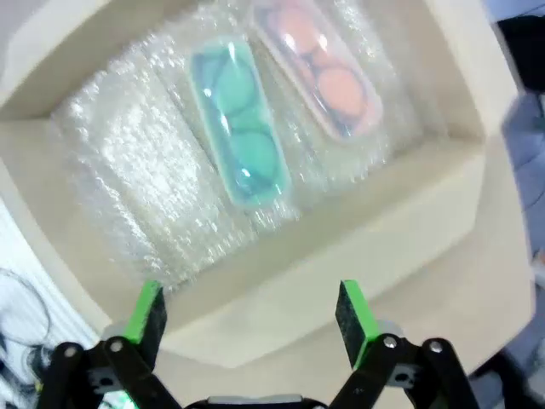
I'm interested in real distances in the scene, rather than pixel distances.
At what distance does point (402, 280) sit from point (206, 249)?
237 mm

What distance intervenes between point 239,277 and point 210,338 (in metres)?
0.063

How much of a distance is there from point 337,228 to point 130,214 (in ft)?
0.684

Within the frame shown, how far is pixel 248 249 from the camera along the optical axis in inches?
12.30

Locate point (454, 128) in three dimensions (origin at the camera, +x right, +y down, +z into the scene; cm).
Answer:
(17.3, -7.9, 25.2)

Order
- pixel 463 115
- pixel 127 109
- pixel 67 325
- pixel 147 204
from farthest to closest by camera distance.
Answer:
pixel 67 325 > pixel 147 204 > pixel 127 109 > pixel 463 115

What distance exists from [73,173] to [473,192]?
0.402 meters

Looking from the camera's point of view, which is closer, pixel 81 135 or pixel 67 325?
pixel 81 135

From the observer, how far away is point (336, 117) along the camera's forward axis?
26.4 cm

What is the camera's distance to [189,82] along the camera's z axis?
270 millimetres

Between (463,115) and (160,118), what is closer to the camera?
(463,115)

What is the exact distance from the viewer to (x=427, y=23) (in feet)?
0.660

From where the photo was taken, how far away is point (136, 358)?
8.4 cm

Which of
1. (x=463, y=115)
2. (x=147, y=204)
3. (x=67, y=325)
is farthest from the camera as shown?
(x=67, y=325)

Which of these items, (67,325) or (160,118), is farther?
(67,325)

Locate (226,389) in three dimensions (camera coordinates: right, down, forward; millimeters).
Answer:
(-65, 253, 382)

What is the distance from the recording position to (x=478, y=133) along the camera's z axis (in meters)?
0.222

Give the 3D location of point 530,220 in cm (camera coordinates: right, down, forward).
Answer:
(142.5, 5.3, 128.1)

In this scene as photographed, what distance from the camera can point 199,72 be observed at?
0.264 meters

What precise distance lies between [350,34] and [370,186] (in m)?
0.149

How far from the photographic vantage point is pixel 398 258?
279mm

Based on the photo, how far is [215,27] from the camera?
256 mm

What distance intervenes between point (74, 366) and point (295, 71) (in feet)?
0.871
